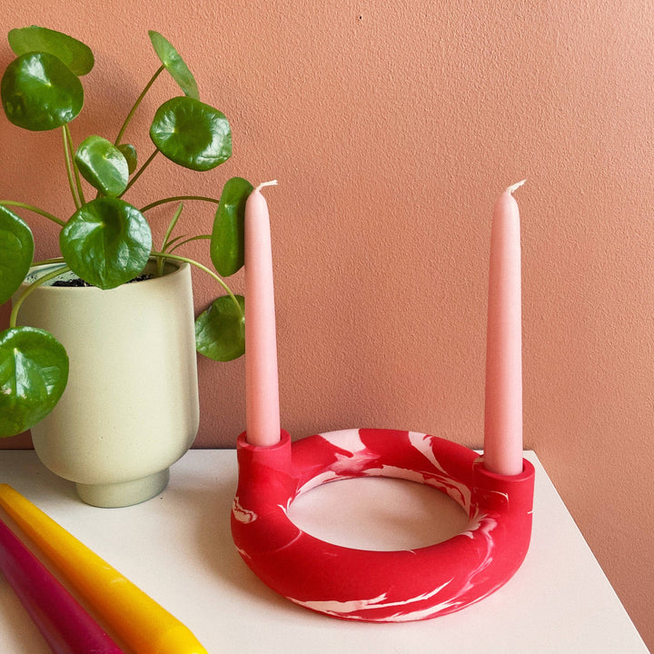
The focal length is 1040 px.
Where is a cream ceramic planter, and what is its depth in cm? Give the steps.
Pixel: (120, 385)
Edge pixels: (113, 505), (151, 262)
Size in the image = sqrt((151 - 113)^2 + (505 - 262)^2) = 246 px
Real size ≈ 15.6 cm
Depth = focal length * real size / size in the image = 1040 * 15.6 / 246 = 66.0 cm
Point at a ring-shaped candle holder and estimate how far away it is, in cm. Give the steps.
Pixel: (365, 568)
Edge pixels: (232, 513), (529, 538)
Size in the image = sqrt((529 - 232)^2 + (538 - 513)^2) = 298 px
Real size ≈ 17.6 cm
Depth = focal length * real size / size in the image = 1040 * 17.6 / 298 = 61.4 cm
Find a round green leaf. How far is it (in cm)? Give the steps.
Pixel: (230, 227)
Edge pixels: (223, 276), (236, 177)
Size in the image = sqrt((236 - 223)^2 + (276 - 177)^2) = 100 px
Real size ≈ 6.2 cm
Depth = focal length * real size / size in the image = 1040 * 6.2 / 100 = 64.5 cm
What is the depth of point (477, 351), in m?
0.772
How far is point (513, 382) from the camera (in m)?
0.620
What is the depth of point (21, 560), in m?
0.599
